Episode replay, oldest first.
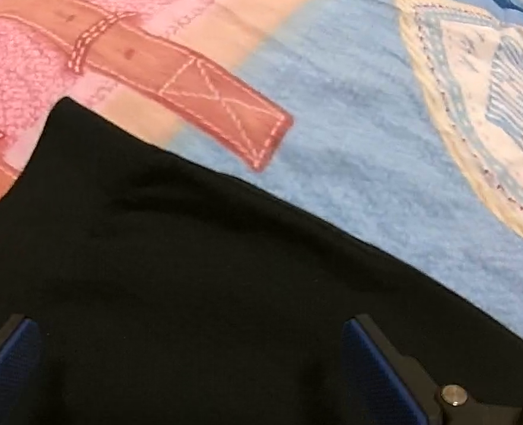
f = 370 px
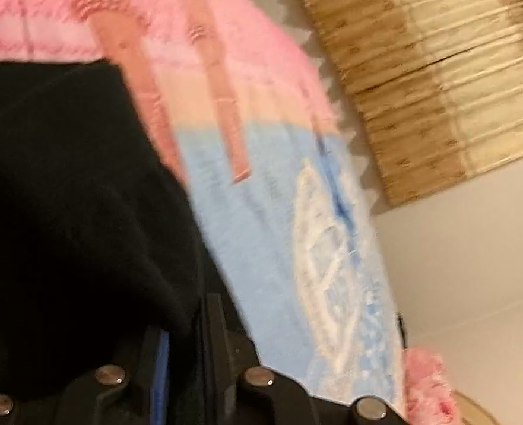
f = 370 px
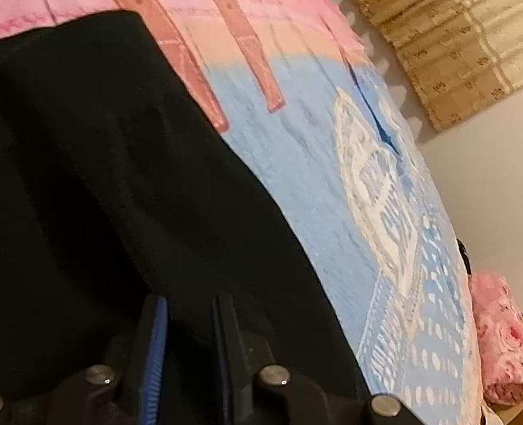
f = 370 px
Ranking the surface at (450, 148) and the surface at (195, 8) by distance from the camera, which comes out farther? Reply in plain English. Of the surface at (450, 148) and the surface at (195, 8), the one with the larger depth is the surface at (450, 148).
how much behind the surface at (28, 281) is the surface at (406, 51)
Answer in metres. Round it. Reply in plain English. Along the optical axis, the surface at (406, 51) is offset behind the surface at (28, 281) by 1.79 m.
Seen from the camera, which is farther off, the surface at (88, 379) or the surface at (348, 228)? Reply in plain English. Ranking the surface at (88, 379) and the surface at (348, 228) by depth, the farther comes out as the surface at (348, 228).
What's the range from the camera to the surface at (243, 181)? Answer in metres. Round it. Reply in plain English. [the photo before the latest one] The surface at (243, 181) appears at a camera distance of 0.30 m.
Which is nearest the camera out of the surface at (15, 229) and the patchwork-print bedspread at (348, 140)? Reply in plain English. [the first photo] In the depth comparison of the surface at (15, 229) and the patchwork-print bedspread at (348, 140), the closer one is the surface at (15, 229).
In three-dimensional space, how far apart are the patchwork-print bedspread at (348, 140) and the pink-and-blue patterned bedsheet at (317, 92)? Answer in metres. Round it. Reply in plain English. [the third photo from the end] Straight-line distance, the patchwork-print bedspread at (348, 140) to the pink-and-blue patterned bedsheet at (317, 92): 0.04 m.
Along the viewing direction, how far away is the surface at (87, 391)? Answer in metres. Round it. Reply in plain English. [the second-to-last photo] The surface at (87, 391) is at a depth of 0.06 m.
